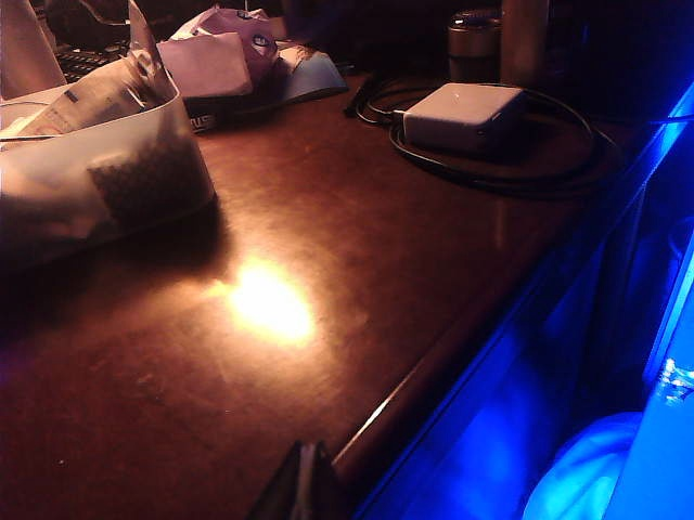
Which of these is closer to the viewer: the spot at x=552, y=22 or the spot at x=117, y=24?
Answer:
spot at x=552, y=22
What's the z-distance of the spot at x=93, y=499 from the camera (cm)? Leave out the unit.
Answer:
20.5
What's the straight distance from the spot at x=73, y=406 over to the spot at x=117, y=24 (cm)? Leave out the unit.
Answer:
78.5
